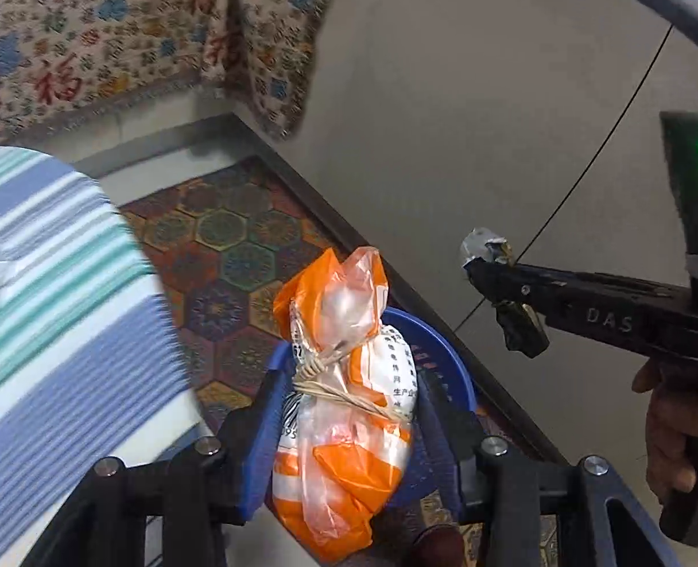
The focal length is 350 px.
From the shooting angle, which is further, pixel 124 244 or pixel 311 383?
pixel 124 244

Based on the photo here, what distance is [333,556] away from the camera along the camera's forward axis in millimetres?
77

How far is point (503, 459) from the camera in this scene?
67 mm

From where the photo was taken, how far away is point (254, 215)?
2.773ft

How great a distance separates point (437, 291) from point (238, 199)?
0.554 meters

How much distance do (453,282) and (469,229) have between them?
112 mm

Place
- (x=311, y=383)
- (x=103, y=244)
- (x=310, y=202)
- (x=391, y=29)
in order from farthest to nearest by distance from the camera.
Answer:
(x=310, y=202) → (x=391, y=29) → (x=103, y=244) → (x=311, y=383)

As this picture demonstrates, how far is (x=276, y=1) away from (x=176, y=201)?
54.7 cm

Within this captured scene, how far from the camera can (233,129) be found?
99.4 cm

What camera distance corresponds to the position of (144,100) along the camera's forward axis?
709 mm

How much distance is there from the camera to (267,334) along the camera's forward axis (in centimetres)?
67.3

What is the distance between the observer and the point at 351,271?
5.00 inches

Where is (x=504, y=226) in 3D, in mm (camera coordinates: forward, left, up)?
(477, -229, 83)

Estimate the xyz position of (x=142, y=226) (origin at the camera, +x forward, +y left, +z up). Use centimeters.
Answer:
(74.6, 50.3, 13.9)

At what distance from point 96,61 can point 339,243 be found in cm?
75.4

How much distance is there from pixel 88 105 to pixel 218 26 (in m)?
0.362

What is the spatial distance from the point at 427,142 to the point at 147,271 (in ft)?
1.536

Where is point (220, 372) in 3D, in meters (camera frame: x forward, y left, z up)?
(0.605, 0.236, -0.165)

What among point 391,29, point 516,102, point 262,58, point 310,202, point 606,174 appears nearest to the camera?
point 606,174

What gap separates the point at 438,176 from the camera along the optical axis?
53.0 centimetres

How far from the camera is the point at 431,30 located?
0.406m

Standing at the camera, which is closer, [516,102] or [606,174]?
[606,174]

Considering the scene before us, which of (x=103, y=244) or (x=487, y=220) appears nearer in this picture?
(x=103, y=244)
